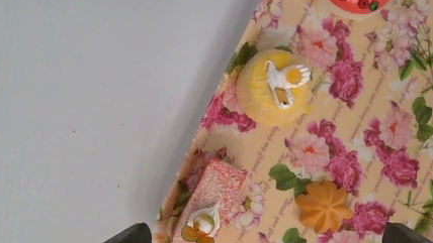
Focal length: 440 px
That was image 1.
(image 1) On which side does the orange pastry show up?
Right
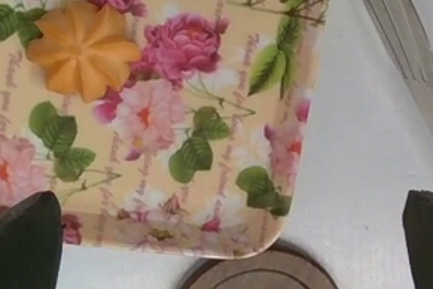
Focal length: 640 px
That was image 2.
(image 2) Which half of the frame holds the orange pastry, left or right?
Left
